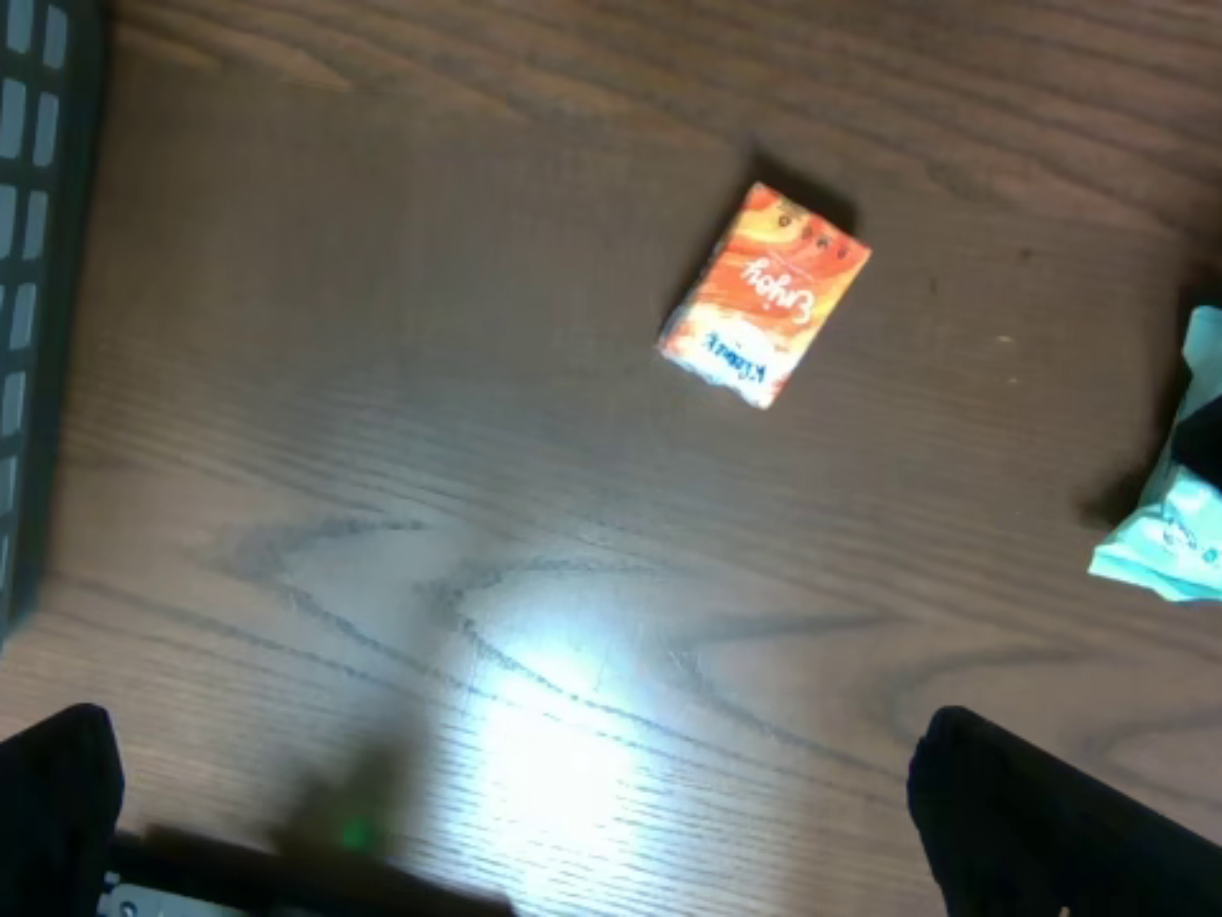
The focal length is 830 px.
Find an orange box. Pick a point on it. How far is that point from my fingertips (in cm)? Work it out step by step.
Where the fingertips would meet: at (504, 753), depth ≈ 9.5 cm
Orange box: at (787, 263), depth ≈ 31.4 cm
Forward = object depth − fingertip depth = 31.4 − 9.5 = 21.9 cm
Right of the fingertips ≈ 10.6 cm
Down from the fingertips ≈ -10.9 cm
Total distance = √(forward² + right² + down²) = √(21.9² + 10.6² + (-10.9)²) = 26.7 cm
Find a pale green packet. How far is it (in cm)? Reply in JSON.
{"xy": [1182, 548], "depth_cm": 33.3}
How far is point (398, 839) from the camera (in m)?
0.417
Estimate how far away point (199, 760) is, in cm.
41.9
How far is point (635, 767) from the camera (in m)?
0.398
